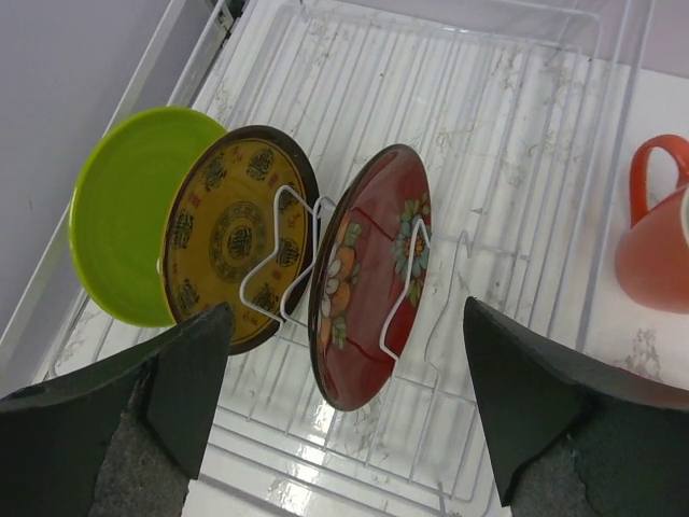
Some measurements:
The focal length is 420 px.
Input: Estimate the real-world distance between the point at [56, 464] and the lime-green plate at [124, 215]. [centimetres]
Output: approximately 22.6 cm
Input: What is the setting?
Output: A white wire dish rack sits on a pale, marble-patterned surface.
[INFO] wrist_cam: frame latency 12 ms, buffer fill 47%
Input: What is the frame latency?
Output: 12 ms
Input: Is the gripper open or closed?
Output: It is open.
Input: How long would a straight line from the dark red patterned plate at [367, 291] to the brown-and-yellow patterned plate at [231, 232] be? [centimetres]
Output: approximately 9.8 cm
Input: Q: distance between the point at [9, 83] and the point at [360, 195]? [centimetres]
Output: approximately 28.5 cm
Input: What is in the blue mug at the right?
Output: The mug at the right is not blue; it is orange-red.
